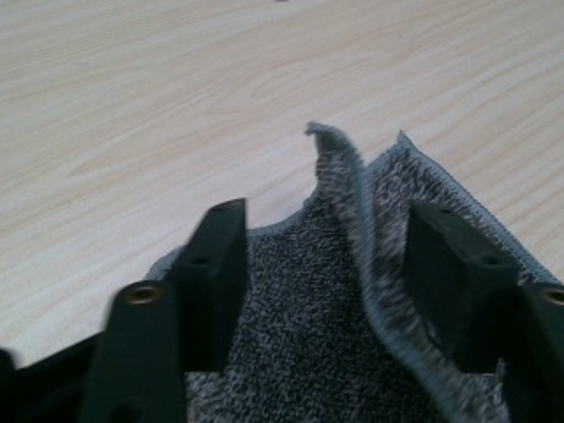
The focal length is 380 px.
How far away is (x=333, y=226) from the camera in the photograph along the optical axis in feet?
0.55

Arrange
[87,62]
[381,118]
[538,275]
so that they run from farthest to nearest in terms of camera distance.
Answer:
[87,62], [381,118], [538,275]

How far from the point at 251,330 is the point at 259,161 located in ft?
0.28

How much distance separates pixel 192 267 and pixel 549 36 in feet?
0.91

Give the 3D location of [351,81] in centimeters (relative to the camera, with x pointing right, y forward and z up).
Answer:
(4.0, 21.7, 7.4)

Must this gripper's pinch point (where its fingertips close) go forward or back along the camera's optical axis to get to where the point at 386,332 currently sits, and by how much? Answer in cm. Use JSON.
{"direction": "forward", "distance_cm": 2.2}

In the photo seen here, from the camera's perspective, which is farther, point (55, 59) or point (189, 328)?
point (55, 59)

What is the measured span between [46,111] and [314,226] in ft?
0.52

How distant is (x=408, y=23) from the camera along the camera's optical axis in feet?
0.79

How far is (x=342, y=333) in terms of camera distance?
0.447 ft

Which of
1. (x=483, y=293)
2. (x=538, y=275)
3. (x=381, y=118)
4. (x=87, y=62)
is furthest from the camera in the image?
(x=87, y=62)

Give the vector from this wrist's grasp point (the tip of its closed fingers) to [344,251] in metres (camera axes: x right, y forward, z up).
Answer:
(0.013, 0.049, -0.009)

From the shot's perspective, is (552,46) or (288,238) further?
(552,46)

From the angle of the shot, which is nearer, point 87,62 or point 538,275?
point 538,275

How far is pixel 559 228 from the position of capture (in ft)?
0.56

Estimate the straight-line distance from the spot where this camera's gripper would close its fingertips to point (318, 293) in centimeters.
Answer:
4.3

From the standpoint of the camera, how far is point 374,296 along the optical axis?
0.14m

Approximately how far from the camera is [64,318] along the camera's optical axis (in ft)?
0.51

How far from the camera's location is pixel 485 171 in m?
0.19

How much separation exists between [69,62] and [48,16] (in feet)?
0.16

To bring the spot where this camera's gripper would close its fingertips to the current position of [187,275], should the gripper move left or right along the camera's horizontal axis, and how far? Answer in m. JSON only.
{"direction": "left", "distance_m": 0.032}

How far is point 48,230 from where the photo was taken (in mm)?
174

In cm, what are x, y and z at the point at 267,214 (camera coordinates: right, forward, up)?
(-0.7, 17.6, -0.1)

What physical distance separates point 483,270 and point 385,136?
0.454 feet

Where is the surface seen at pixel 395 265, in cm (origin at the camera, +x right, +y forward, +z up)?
(4.7, 15.6, -2.2)

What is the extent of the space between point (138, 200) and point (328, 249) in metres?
0.09

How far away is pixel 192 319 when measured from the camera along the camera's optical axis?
7.5 centimetres
